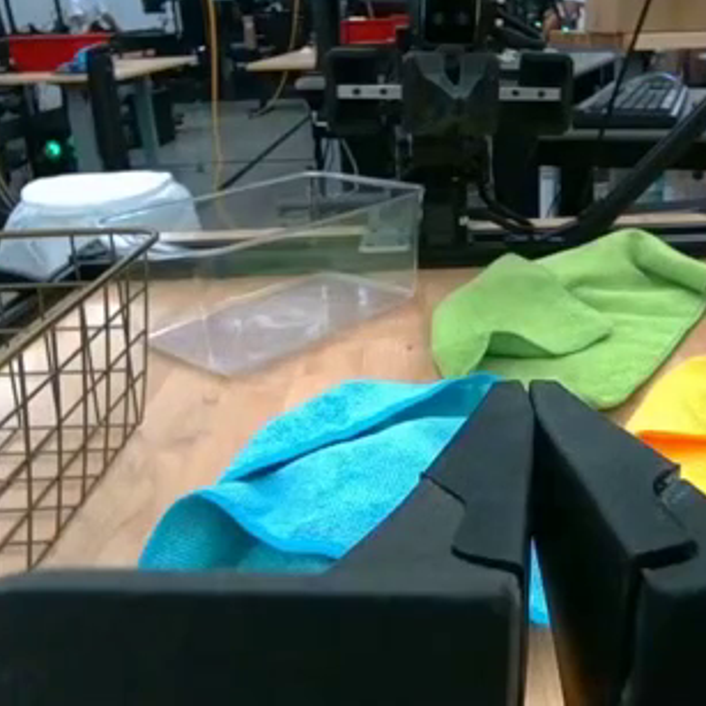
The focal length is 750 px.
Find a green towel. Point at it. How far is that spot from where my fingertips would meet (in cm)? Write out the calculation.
Where the fingertips would meet: pixel (525, 430), depth ≈ 11.0 cm
Green towel: pixel (576, 318), depth ≈ 59.5 cm
Forward = object depth - fingertip depth = 59.5 - 11.0 = 48.5 cm
Right of the fingertips ≈ 8.5 cm
Down from the fingertips ≈ -0.4 cm
Distance = sqrt(forward^2 + right^2 + down^2) = sqrt(48.5^2 + 8.5^2 + (-0.4)^2) = 49.2 cm
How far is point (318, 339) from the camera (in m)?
0.602
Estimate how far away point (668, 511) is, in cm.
6.8
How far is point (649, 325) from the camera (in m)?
0.601
